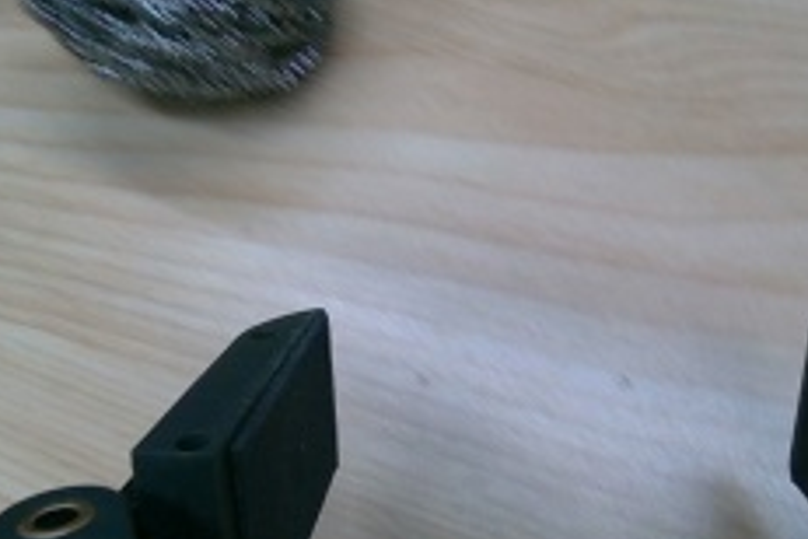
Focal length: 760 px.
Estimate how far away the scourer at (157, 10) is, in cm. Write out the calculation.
True span: about 5.2 cm
Opposite edges: (29, 10), (330, 10)
Span in pixels = 330 - 29 = 301 px
Distance from the camera = focal length * true span / span in pixels = 760 * 5.2 / 301 = 13.1 cm
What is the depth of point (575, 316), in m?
0.13
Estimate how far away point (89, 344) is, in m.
0.13
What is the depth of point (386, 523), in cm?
11.8
